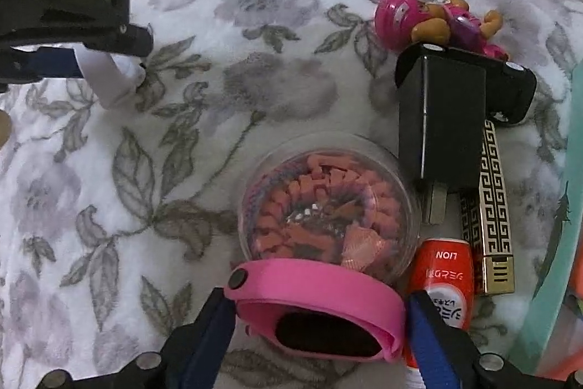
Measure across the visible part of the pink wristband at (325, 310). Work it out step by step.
Actual size ~ 5.6 cm
Endpoints: (231, 300), (404, 319)
Size in the image = sqrt((404 - 231)**2 + (319 - 300)**2) = 174 px
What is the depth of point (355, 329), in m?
0.122
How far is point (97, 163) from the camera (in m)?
0.168
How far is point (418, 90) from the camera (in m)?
0.124
